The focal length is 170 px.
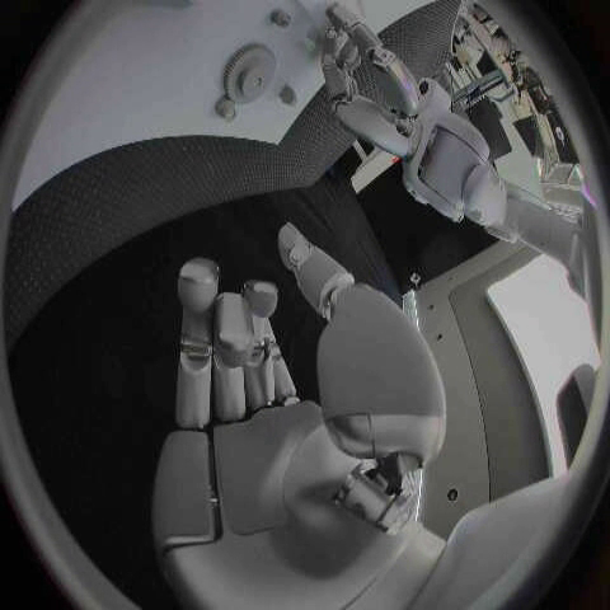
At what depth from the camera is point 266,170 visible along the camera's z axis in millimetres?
345

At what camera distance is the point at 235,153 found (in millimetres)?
226

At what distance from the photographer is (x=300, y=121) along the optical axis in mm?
256

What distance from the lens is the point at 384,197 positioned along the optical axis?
2408 millimetres

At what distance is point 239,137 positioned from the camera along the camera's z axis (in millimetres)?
201

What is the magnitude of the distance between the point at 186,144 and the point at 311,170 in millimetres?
488

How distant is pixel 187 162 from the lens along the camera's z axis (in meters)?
0.166

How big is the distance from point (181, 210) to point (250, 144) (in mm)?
148

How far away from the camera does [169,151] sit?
5.20 inches

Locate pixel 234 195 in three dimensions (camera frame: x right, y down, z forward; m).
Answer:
(-0.146, -0.193, 0.334)

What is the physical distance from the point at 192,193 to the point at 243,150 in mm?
102

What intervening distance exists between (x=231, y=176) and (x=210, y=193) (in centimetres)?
4.8

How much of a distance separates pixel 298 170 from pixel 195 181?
1.137 ft

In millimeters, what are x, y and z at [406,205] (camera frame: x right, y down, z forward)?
(1711, -1282, 2291)

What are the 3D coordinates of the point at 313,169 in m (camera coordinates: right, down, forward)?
(0.045, -0.381, 0.534)

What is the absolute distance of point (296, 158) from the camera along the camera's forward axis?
0.386m

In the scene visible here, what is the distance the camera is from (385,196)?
7.823 feet
